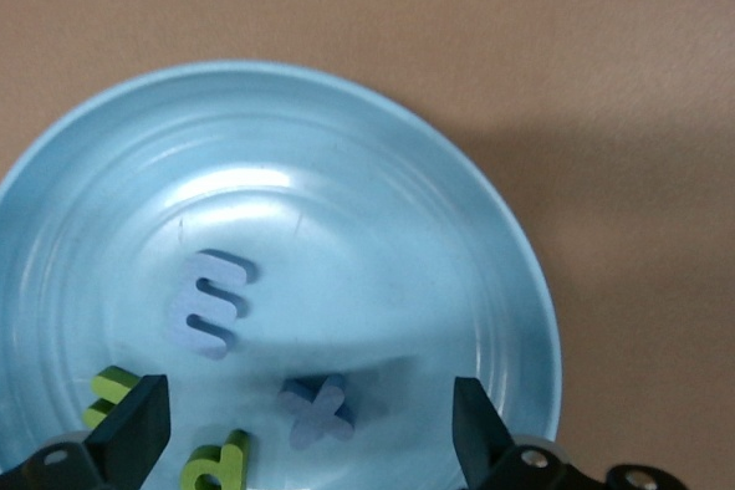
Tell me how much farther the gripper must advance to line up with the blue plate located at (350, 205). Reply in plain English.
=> In the gripper's forward direction, the gap from the tips to the blue plate located at (350, 205) measures 6 mm.
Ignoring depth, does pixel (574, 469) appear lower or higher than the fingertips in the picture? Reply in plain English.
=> In the picture, pixel (574, 469) appears lower than the fingertips.
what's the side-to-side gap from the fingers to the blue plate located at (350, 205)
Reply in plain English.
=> The side-to-side move that centers the gripper on the blue plate located at (350, 205) is 13 mm to the right.
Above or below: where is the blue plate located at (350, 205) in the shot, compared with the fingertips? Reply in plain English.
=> In the shot, the blue plate located at (350, 205) is above the fingertips.
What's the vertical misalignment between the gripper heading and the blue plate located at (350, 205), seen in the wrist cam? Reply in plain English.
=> In the tool frame, the up-or-down offset from the tool line to the blue plate located at (350, 205) is 67 mm up.
